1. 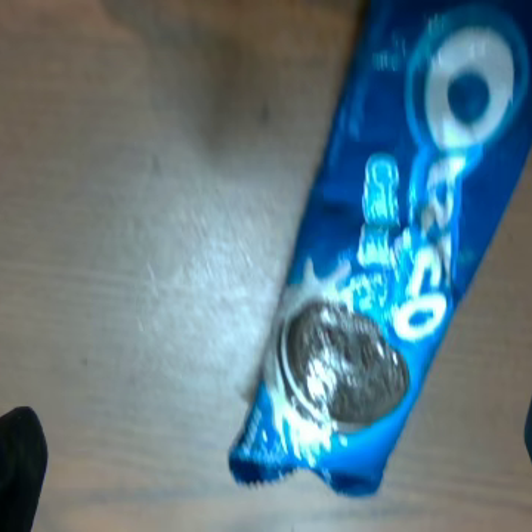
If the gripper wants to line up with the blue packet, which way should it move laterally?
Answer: right
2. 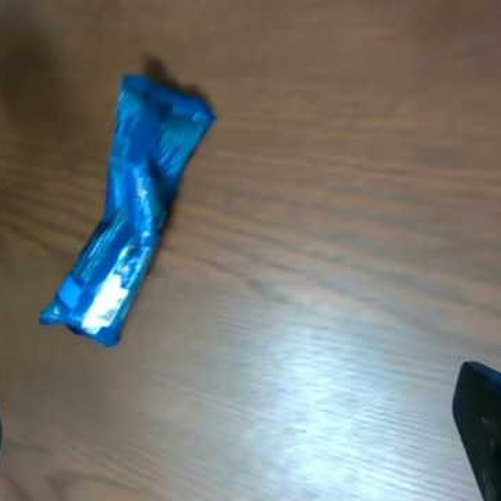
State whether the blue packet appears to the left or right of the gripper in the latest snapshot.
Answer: left
